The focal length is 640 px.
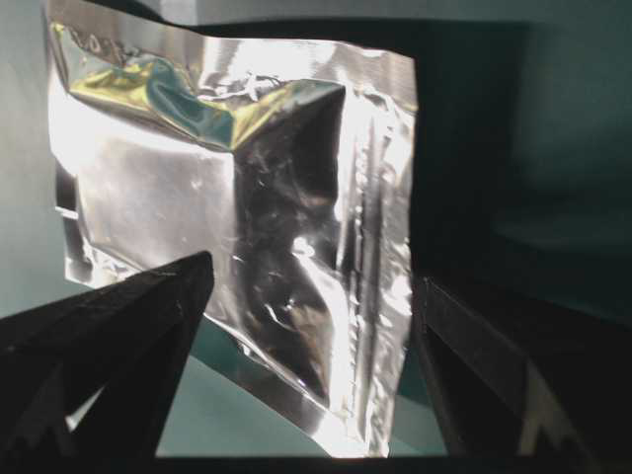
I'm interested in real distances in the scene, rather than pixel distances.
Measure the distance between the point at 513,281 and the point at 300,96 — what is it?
67mm

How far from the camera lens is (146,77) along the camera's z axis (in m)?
0.206

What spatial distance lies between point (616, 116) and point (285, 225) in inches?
3.39

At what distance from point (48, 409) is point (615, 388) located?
7.3 cm

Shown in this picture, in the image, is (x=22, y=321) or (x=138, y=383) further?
(x=138, y=383)

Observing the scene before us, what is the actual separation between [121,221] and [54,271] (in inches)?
4.67

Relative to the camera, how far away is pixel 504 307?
107mm

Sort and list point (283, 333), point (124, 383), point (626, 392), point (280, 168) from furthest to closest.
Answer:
point (283, 333) → point (280, 168) → point (124, 383) → point (626, 392)

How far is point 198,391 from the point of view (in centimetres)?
26.2

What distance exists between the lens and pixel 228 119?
0.588 ft

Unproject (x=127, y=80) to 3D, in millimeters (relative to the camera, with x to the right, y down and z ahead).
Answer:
(-61, -55, 212)

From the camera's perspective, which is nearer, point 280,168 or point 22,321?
point 22,321

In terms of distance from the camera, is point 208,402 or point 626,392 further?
point 208,402

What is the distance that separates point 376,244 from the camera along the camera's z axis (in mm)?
157

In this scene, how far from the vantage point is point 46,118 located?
27.9 cm

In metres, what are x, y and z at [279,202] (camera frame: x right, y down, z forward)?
(-0.009, -0.012, 0.172)

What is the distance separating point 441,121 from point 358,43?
0.028 meters

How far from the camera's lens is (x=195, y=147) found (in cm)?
18.8

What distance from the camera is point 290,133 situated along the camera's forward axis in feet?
0.532

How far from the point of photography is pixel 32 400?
8.1 cm

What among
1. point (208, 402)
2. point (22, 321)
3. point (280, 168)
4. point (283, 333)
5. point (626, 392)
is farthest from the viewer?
point (208, 402)

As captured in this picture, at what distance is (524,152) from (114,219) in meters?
0.157

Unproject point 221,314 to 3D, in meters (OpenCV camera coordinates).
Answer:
(-0.029, 0.022, 0.206)
